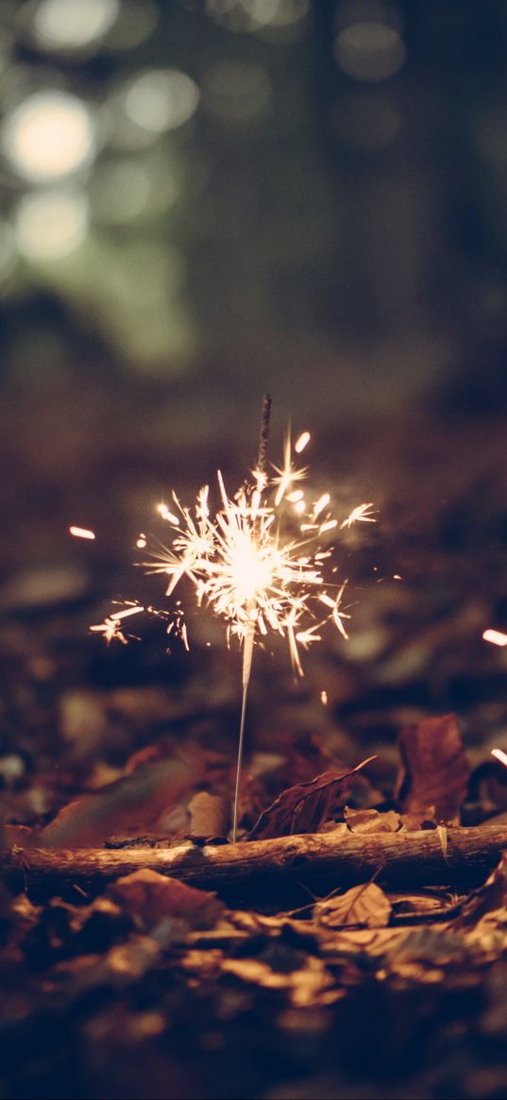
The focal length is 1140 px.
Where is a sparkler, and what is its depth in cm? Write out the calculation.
Location: (259, 561)
Opposite edges: (232, 835), (268, 399)
Size in pixels = √((268 − 232)² + (835 − 399)²) = 437 px
Physical size ≈ 17.3 cm
Distance from the camera = focal length × physical size / size in pixels = 1140 × 17.3 / 437 = 45.1 cm
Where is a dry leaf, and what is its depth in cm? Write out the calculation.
Location: (120, 806)
Opposite edges: (41, 845), (194, 771)
Size in pixels = √((194 − 41)² + (845 − 771)²) = 170 px
Physical size ≈ 6.2 cm
Distance from the camera = focal length × physical size / size in pixels = 1140 × 6.2 / 170 = 41.6 cm
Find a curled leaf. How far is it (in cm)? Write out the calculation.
Location: (306, 804)
Opposite edges: (247, 839), (374, 759)
Size in pixels = √((374 − 247)² + (839 − 759)²) = 150 px
Physical size ≈ 4.9 cm
Distance from the camera = focal length × physical size / size in pixels = 1140 × 4.9 / 150 = 37.2 cm
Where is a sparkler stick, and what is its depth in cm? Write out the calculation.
Location: (252, 625)
Opposite edges: (232, 839), (268, 394)
Size in pixels = √((268 − 232)² + (839 − 394)²) = 446 px
Physical size ≈ 15.6 cm
Distance from the camera = focal length × physical size / size in pixels = 1140 × 15.6 / 446 = 39.9 cm
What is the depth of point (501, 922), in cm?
32.7
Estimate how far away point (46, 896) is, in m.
0.35
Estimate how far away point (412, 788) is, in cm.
42.2
